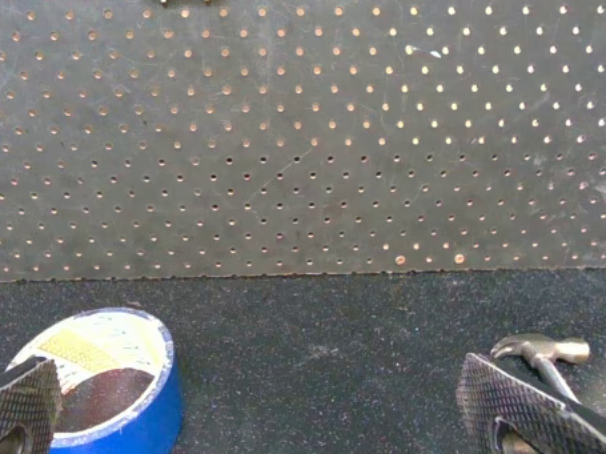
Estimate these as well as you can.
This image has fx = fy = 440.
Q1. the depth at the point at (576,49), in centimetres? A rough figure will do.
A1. 33

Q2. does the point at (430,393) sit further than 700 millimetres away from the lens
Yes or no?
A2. no

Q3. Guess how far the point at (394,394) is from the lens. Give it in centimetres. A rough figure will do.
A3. 28

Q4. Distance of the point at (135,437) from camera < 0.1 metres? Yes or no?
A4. no

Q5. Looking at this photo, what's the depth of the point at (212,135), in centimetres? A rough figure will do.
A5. 32

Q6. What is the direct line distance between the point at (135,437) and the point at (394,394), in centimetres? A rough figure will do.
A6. 16

